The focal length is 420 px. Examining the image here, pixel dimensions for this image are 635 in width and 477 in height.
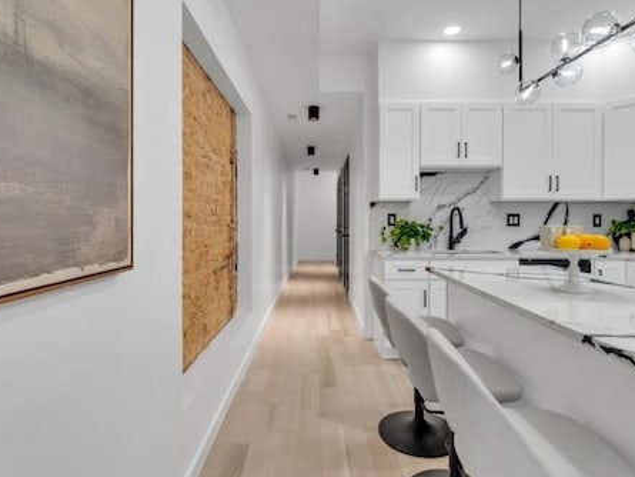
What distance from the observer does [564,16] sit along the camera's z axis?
326 centimetres

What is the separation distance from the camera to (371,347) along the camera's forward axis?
3949 mm

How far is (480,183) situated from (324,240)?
7679mm

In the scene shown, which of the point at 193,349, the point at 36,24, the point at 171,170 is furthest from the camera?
the point at 193,349

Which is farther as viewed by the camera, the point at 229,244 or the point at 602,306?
the point at 229,244

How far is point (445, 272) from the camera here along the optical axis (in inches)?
89.5

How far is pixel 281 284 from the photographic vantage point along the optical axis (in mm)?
7259

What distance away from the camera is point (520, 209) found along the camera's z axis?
3.99m

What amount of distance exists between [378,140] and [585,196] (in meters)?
1.90

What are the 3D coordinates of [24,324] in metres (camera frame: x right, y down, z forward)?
(-0.58, 0.17, 0.83)

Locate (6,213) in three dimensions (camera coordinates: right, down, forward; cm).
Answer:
(-53, -4, 71)

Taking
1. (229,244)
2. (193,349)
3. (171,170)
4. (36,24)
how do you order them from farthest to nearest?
(229,244) > (193,349) > (171,170) > (36,24)

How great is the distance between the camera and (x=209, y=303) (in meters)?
2.78

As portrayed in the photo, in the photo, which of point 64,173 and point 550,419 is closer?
point 64,173

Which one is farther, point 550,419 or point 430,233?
point 430,233

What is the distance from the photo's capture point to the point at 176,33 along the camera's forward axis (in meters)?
1.64

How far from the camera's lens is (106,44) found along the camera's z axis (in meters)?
1.03

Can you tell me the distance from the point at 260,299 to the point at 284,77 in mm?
2153

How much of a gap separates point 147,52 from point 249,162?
2.32 m

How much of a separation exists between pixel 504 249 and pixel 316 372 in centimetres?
216

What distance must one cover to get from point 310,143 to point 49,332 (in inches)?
243

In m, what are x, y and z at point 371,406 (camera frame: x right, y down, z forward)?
(0.35, 1.08, 2.73)

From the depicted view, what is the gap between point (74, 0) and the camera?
2.90 ft
